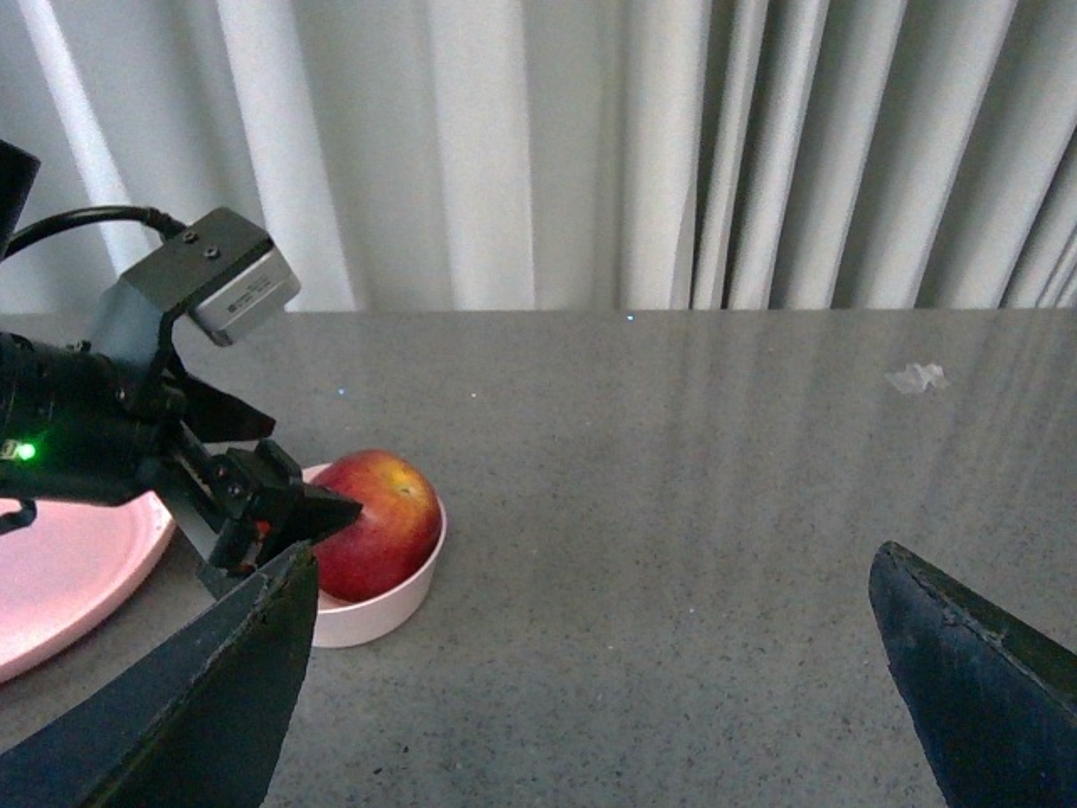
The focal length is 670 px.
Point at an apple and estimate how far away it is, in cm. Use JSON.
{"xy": [382, 547], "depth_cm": 35.8}
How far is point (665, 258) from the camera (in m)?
0.678
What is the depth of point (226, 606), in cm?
8.2
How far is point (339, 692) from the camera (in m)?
0.338
